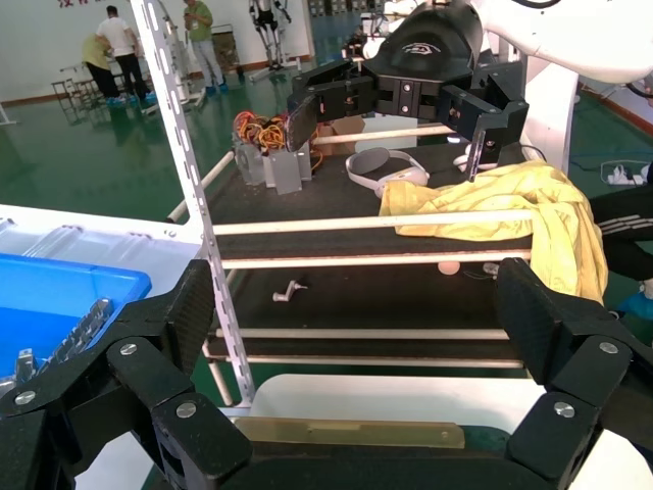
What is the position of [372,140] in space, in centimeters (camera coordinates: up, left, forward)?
(43.8, -19.4, 186.9)

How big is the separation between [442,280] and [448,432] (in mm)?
1083

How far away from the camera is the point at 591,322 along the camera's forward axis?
117mm

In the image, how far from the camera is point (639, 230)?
1.458 metres

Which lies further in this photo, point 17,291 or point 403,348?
point 403,348

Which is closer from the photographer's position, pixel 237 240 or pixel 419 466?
pixel 419 466

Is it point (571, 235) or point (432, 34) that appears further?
point (571, 235)

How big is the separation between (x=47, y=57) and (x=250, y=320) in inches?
244.01

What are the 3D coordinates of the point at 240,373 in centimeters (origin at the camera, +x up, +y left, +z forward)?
(-24.8, 16.7, 85.6)

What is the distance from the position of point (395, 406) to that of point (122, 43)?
224.74 inches

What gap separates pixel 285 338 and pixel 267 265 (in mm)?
319

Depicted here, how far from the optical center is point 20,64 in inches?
233.04

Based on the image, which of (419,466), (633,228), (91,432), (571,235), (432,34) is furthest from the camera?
(633,228)

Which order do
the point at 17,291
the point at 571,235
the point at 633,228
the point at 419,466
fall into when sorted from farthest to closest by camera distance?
1. the point at 633,228
2. the point at 571,235
3. the point at 17,291
4. the point at 419,466

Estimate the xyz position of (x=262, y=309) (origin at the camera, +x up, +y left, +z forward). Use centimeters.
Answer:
(-23.6, 23.1, 161.0)

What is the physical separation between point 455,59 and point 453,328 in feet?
4.187

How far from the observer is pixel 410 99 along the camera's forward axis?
328mm

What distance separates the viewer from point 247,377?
86.9 centimetres

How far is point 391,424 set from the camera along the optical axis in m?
0.688

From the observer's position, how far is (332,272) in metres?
1.785

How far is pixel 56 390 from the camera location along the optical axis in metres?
0.095

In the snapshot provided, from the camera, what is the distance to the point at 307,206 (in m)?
1.447

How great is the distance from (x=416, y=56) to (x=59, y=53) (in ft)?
23.136
